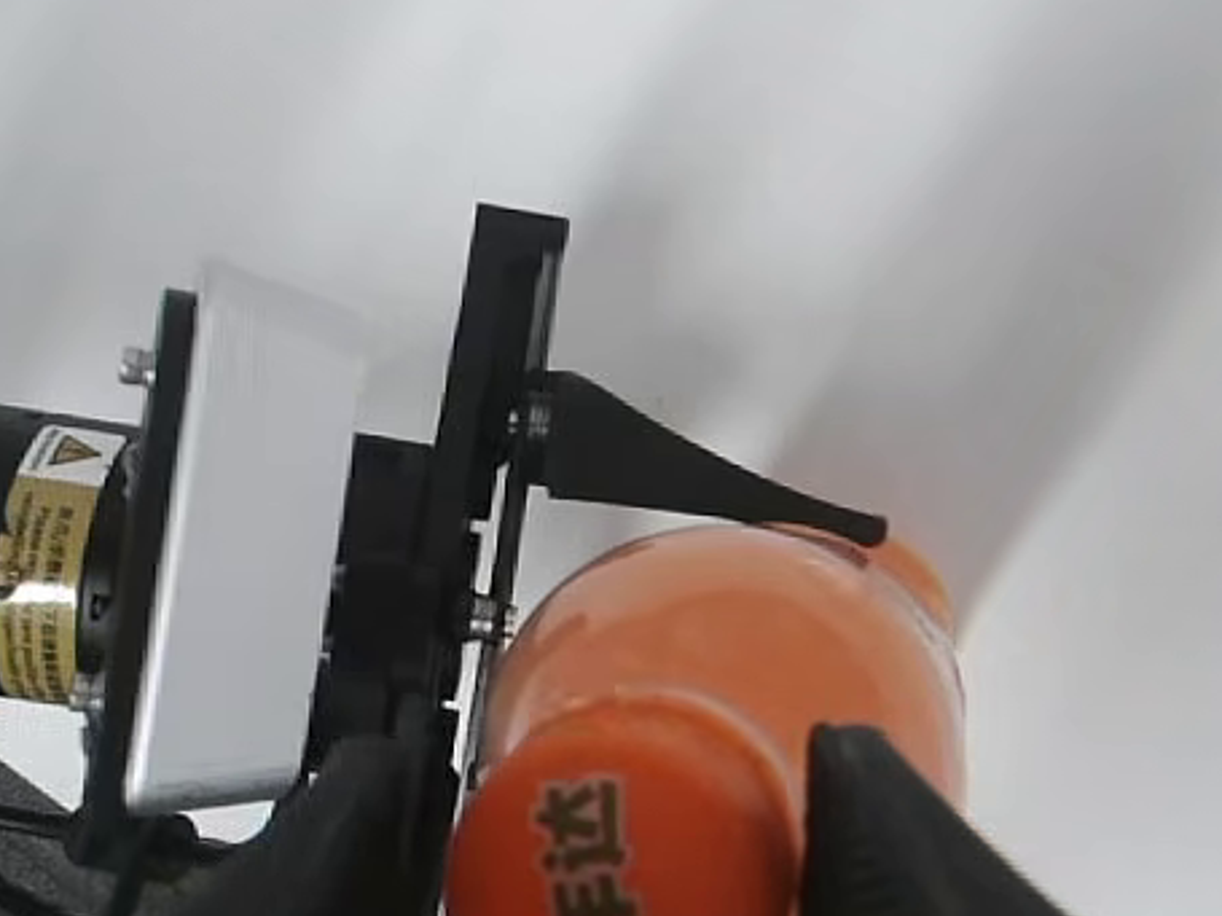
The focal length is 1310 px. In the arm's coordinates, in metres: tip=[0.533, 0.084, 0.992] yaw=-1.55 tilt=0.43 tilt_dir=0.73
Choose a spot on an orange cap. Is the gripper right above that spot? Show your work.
Orange cap: pixel (624, 863)
Going straight down, the gripper lands at: (608, 834)
Offset right in the picture ≈ 0.005 m
Offset up in the picture ≈ 0.002 m
Picture right, in the arm's axes = (cos(yaw), sin(yaw)) = (cos(-1.55), sin(-1.55)) = (0.021, -1.000)
Picture up, in the arm's axes = (-sin(yaw), cos(yaw)) = (1.000, 0.021)
Move = offset right × picture right + offset up × picture up = 0.005 × (0.021, -1.000) + 0.002 × (1.000, 0.021) = (0.002, -0.005) m
Goal = tip + move = (0.533, 0.084) + (0.002, -0.005) = (0.535, 0.079) m
Distance to move = √(0.002² + (-0.005)²) = 0.005 m
Lined up (within 0.02 m)? 0.005 < 0.02, so yes
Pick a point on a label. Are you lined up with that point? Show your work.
Label: pixel (68, 460)
Going straight down, the gripper lands at: (608, 834)
Offset right in the picture ≈ -0.127 m
Offset up in the picture ≈ 0.031 m
Picture right, in the arm's axes = (cos(yaw), sin(yaw)) = (cos(-1.55), sin(-1.55)) = (0.021, -1.000)
Picture up, in the arm's axes = (-sin(yaw), cos(yaw)) = (1.000, 0.021)
Move = offset right × picture right + offset up × picture up = -0.127 × (0.021, -1.000) + 0.031 × (1.000, 0.021) = (0.028, 0.128) m
Goal = tip + move = (0.533, 0.084) + (0.028, 0.128) = (0.561, 0.212) m
Distance to move = √(0.028² + 0.128²) = 0.131 m
Lined up (within 0.02 m)? 0.131 ≥ 0.02, so no
